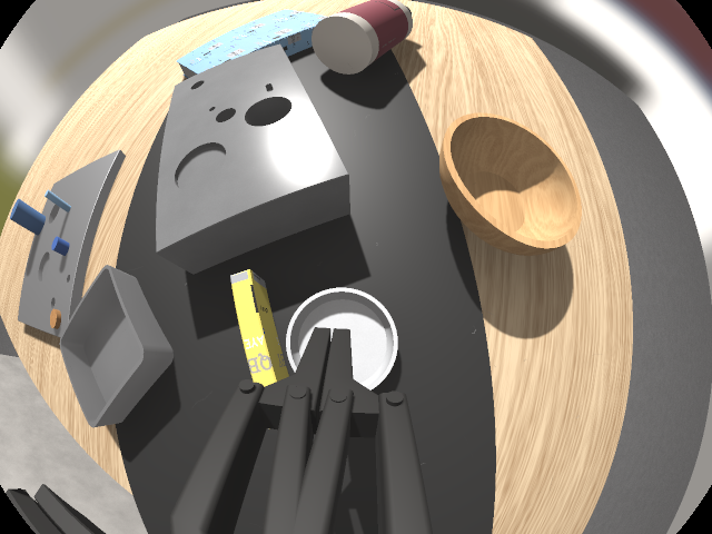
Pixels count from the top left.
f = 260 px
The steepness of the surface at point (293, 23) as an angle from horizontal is 0°.
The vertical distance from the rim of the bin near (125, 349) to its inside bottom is 2.6 cm.
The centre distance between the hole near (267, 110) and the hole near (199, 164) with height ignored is 5.7 cm.
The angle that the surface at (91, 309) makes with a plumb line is 0°.
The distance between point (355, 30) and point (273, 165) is 16.5 cm.
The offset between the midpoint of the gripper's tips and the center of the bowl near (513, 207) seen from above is 14.4 cm.
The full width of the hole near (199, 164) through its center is 3.8 cm.
